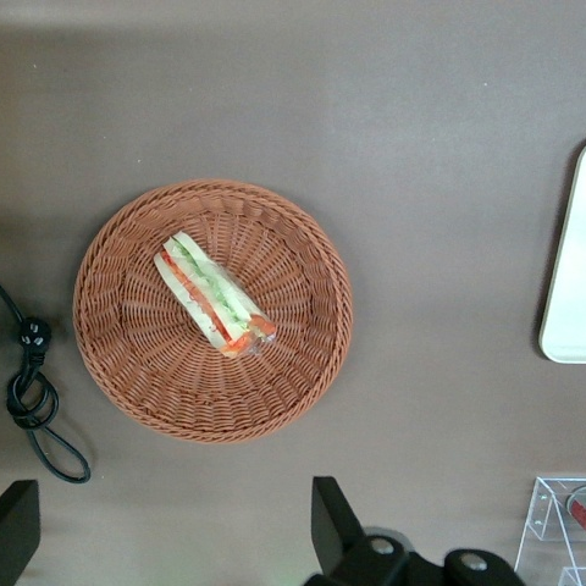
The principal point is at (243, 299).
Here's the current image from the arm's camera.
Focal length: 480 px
What are the camera-frame x, y, z coordinates of the sandwich, in cm? The axes are x right, y down, z forward. -3.1, -0.5, 46.2
